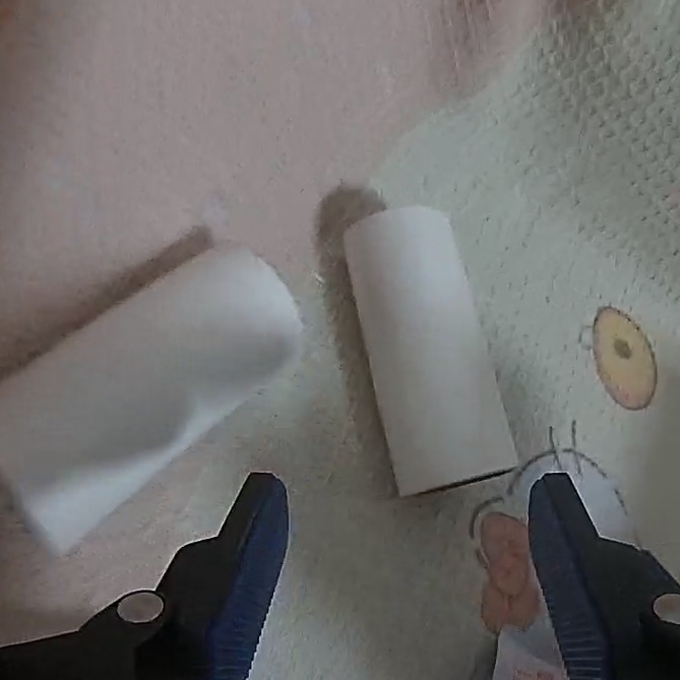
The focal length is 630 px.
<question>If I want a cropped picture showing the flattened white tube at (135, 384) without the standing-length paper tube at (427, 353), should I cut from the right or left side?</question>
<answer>right</answer>
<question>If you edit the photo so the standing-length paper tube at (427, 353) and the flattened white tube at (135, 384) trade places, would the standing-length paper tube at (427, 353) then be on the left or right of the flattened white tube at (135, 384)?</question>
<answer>left</answer>
